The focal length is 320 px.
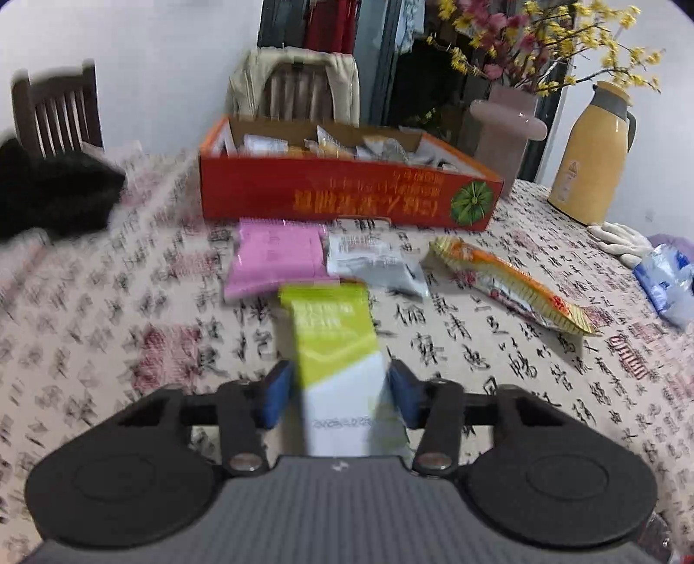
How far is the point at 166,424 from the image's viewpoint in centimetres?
6.7

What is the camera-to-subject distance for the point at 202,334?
0.182 metres

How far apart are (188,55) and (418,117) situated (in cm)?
275.8

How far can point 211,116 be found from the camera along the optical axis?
1.445 metres

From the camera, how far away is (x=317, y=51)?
1.069 meters

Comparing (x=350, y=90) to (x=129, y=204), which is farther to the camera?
(x=350, y=90)

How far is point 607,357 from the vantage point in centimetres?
21.3

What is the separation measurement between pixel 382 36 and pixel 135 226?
6.955 feet

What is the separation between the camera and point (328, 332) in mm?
162

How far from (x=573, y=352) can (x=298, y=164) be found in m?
0.284

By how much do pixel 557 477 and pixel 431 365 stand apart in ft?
0.476

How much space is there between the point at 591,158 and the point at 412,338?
0.578 metres

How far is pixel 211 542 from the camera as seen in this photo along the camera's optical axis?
36mm

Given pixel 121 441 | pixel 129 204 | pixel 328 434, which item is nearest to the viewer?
pixel 121 441

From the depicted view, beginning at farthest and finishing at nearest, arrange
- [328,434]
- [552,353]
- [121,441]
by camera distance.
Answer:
[552,353] > [328,434] > [121,441]

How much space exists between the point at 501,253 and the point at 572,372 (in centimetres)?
16.9

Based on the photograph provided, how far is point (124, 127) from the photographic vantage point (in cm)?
114.8

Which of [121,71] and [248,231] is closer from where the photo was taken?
[248,231]

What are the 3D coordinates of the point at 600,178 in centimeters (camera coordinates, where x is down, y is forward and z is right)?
(-21.4, 45.9, 50.9)

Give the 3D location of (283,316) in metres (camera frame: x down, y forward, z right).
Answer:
(0.018, 0.206, -0.037)

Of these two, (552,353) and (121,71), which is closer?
(552,353)

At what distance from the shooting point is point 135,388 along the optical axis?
143 mm

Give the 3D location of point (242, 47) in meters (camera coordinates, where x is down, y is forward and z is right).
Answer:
(-1.249, 1.290, -0.517)
